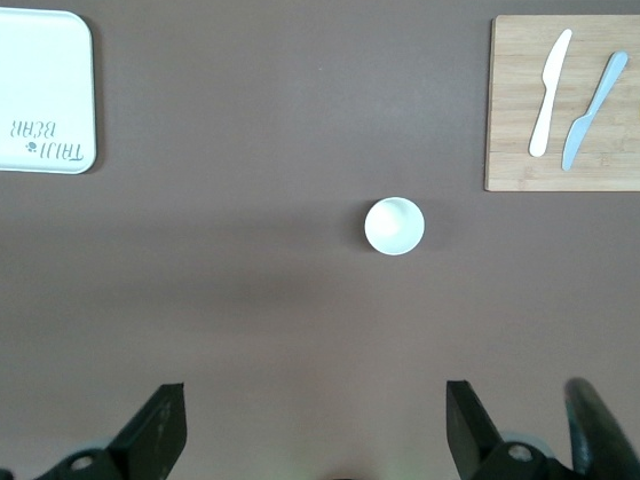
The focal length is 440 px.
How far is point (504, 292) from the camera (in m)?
0.677
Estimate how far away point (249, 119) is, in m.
0.633
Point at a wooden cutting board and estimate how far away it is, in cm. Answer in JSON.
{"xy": [514, 123], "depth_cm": 62.0}
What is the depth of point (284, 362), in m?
0.695
